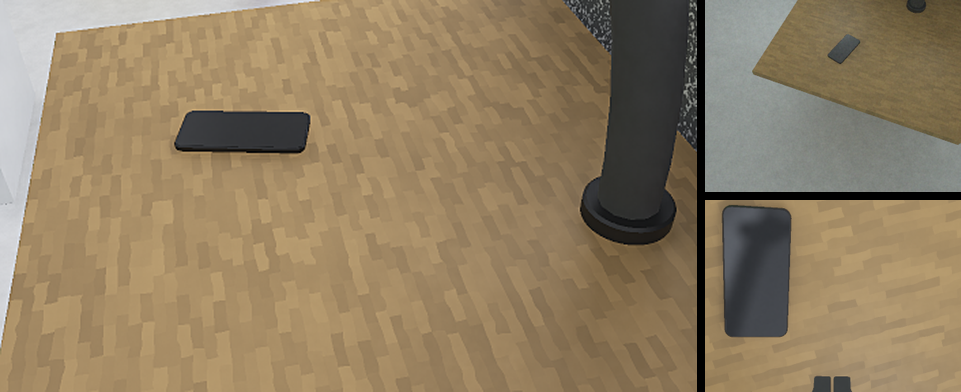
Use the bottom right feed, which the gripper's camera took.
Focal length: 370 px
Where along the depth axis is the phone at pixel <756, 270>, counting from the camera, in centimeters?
41.6 cm
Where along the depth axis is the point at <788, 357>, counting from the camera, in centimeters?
46.3 cm
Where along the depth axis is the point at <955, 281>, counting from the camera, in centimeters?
47.1 cm
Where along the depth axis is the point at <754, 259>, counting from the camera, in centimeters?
41.2 cm
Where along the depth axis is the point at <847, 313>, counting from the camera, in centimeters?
45.9 cm
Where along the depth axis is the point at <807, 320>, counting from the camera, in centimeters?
45.3 cm
